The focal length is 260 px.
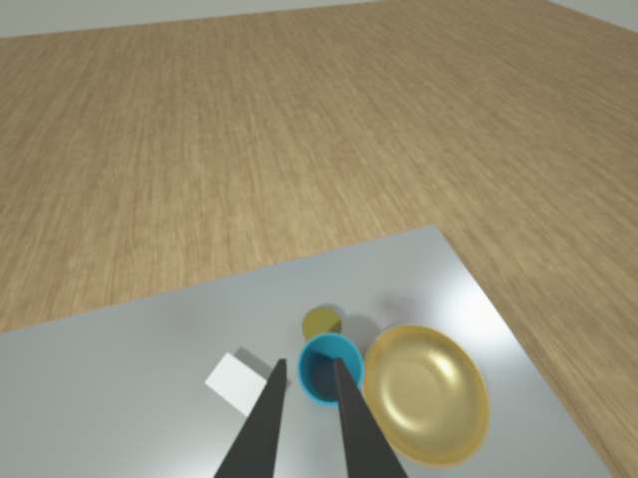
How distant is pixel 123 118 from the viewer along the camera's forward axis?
79.97 inches

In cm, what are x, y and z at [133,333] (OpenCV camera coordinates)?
(-28.0, 14.2, 39.6)

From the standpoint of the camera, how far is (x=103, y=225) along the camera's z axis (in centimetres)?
141.6

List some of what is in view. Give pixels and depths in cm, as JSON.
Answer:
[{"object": "bowl", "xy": [426, 395], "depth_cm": 34.3}, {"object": "cylinder", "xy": [320, 323], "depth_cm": 37.8}, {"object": "cup", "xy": [322, 365], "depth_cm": 36.4}, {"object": "block", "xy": [236, 383], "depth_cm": 33.0}]

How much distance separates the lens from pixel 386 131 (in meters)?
1.90

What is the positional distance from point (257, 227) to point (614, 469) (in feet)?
5.24

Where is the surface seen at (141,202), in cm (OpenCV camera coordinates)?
(-102.5, -21.0, 151.2)

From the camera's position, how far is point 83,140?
1.86m

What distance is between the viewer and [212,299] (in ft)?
1.40

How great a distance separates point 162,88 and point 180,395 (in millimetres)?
2757

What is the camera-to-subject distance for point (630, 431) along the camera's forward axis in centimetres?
88.7

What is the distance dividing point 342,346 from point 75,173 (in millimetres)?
2137

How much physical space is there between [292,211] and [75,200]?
1271mm

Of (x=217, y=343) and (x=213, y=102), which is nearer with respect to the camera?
(x=217, y=343)

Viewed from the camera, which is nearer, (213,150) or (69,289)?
(69,289)

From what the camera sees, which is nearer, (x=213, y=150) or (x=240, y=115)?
(x=213, y=150)

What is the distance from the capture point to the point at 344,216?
1442mm

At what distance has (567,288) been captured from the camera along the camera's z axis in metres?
1.19
